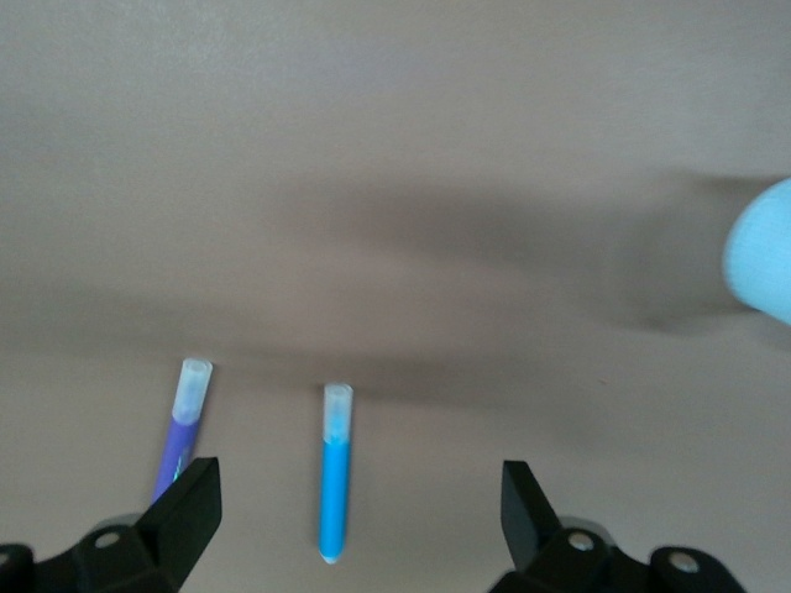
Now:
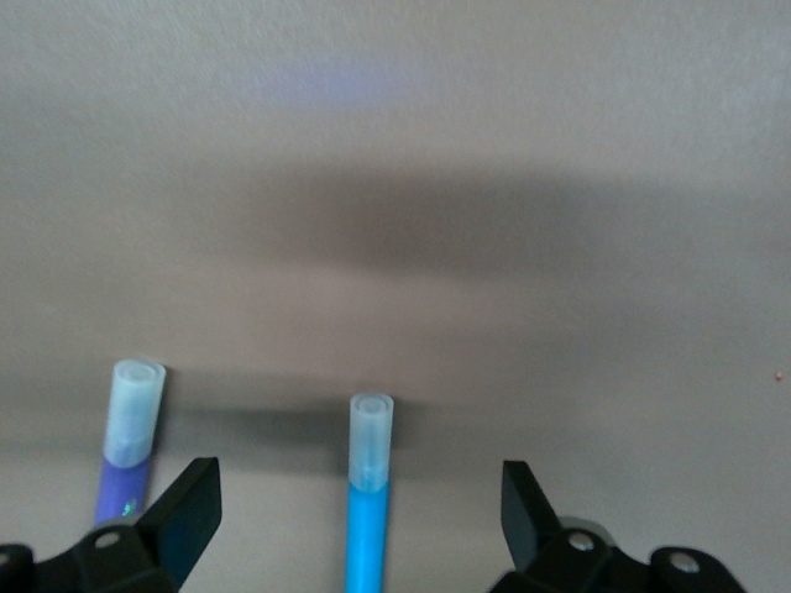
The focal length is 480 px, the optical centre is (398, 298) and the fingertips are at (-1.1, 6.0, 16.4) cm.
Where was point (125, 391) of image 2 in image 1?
[188, 377]
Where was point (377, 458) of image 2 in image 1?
[341, 424]
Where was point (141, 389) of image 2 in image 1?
[197, 377]
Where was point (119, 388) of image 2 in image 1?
[184, 375]
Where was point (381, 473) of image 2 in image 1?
[344, 434]
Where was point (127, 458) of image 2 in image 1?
[186, 418]
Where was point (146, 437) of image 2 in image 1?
[198, 408]
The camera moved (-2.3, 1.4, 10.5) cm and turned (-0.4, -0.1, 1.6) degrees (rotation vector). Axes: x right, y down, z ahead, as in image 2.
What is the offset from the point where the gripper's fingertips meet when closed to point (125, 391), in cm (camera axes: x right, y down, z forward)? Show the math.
Match in image 1: (188, 377)
Lens distortion: small
Without the rotation = (188, 377) rotated by (0.4, 0.1, -1.6) degrees = (191, 379)
Shift in x = 191 − 125 = 66 px
Pixels from centre = 191 − 398 = -207 px
Depth = (focal length × move right − pixels from centre × move ahead) ÷ shift = (480 × (-2.3) − (-207) × 10.5) ÷ 66 = (-1104 − (-2173.5)) ÷ 66 = 1069.5 ÷ 66 = 16.2 cm
Right of the camera = (x − centre x) × depth ÷ focal length = (125 − 398) × 16.2 ÷ 480 = -9.2 cm
Down from the camera = (y − centre y) × depth ÷ focal length = (391 − 298) × 16.2 ÷ 480 = 3.1 cm
Offset = (right, down, depth) − fingertips = (-9.2, 3.1, 16.2) − (-1.1, 6.0, 16.4) = (-8.1, -2.9, -0.2) cm
Between the fingers? no
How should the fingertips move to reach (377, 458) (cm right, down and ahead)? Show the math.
Match in image 1: (341, 424)
Lens distortion: small
Without the rotation = (341, 424) rotated by (0.4, 0.1, -1.6) degrees = (345, 422)
Shift in y = 422 − 458 = -36 px
Pixels from centre = 422 − 298 = 124 px
Depth = (focal length × move down − pixels from centre × move ahead) ÷ shift = (480 × 1.4 − 124 × 10.5) ÷ (-36) = (672 − 1302) ÷ (-36) = -630 ÷ (-36) = 17.5 cm
Right of the camera = (x − centre x) × depth ÷ focal length = (377 − 398) × 17.5 ÷ 480 = -0.8 cm
Down from the camera = (y − centre y) × depth ÷ focal length = (458 − 298) × 17.5 ÷ 480 = 5.8 cm
Offset = (right, down, depth) − fingertips = (-0.8, 5.8, 17.5) − (-1.1, 6.0, 16.4) = (0.3, -0.2, 1.1) cm
Between the fingers? maybe
